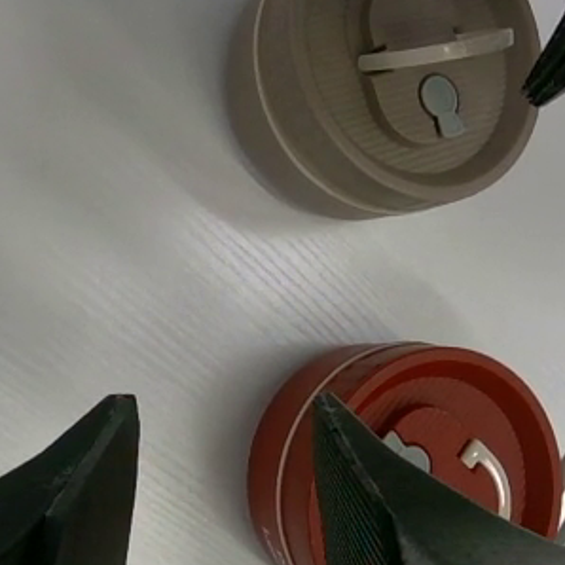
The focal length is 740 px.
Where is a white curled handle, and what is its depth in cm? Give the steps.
Location: (490, 40)
Endpoints: (359, 66), (512, 36)
Size in pixels = √((512 - 359)² + (66 - 36)²) = 156 px
Real size ≈ 5.8 cm
Distance from the camera = focal length × real size / size in pixels = 740 × 5.8 / 156 = 27.5 cm
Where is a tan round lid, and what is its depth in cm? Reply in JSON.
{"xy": [391, 36], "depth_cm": 26.8}
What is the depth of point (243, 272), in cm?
31.5
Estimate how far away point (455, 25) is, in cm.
28.0
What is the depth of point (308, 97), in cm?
25.1
